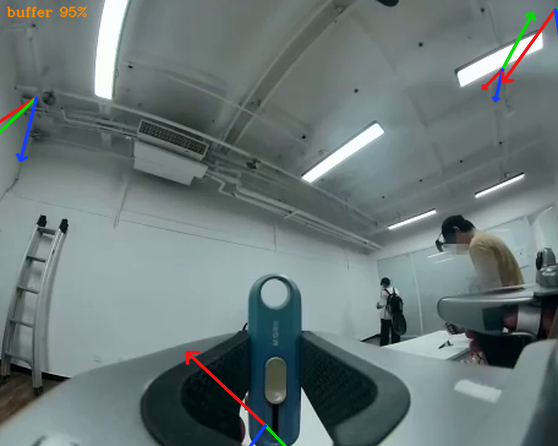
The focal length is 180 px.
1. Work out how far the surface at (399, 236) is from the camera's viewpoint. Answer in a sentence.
It's about 4.34 metres away.
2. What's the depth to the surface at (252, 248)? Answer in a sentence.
It's 2.40 metres away.
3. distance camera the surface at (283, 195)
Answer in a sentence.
It's 3.00 metres away.
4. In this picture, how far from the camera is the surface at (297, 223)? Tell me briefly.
Roughly 3.16 metres.
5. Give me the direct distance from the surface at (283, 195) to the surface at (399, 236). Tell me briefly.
roughly 3.40 metres
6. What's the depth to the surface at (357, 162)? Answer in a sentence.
The surface at (357, 162) sits about 2.65 metres away.
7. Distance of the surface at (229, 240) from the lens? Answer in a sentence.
I'd say 2.24 metres.
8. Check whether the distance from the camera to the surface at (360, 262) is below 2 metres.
no
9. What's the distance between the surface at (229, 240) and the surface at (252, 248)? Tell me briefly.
0.33 metres
